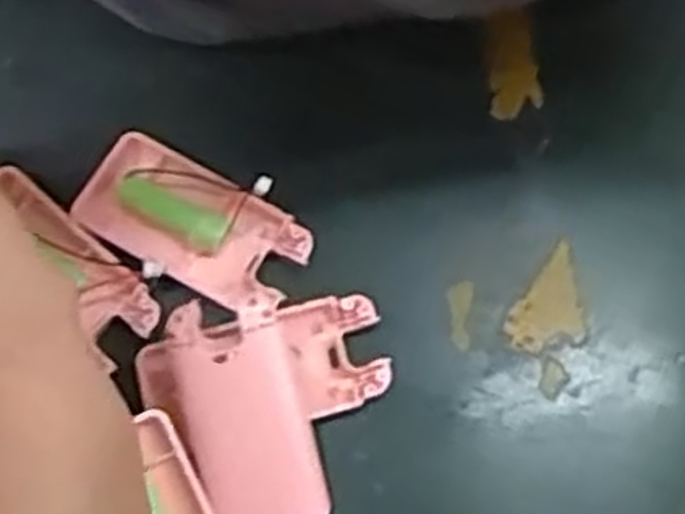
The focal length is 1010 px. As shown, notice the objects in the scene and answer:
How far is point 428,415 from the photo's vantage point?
41.6cm

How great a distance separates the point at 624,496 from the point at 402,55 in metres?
0.214

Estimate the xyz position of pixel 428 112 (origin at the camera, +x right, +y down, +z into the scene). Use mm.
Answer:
(39, -65, 453)

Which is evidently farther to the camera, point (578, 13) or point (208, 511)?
point (578, 13)

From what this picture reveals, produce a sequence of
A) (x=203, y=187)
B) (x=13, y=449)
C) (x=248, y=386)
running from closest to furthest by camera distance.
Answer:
(x=13, y=449), (x=248, y=386), (x=203, y=187)

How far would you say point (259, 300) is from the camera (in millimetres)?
386

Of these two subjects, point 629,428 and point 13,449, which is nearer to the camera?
point 13,449

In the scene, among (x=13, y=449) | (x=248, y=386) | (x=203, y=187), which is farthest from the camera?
(x=203, y=187)

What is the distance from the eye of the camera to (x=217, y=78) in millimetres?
454

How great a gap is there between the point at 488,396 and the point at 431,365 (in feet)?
0.087

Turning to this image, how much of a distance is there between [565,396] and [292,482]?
0.115m

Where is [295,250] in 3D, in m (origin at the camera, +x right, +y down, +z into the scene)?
(-0.019, -0.003, 0.425)

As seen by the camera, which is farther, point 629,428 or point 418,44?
point 418,44

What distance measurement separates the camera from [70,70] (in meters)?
0.439

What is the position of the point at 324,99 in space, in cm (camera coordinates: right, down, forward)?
(-0.8, -7.1, 45.7)

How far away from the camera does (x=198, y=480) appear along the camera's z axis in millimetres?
394

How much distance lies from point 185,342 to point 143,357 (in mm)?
37

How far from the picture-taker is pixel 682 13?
0.463 metres

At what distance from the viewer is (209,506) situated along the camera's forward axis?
393mm

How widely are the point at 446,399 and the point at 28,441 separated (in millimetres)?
179

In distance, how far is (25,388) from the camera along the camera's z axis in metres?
0.291

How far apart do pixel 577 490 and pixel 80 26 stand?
28.4 cm

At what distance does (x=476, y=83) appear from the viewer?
45.4 centimetres
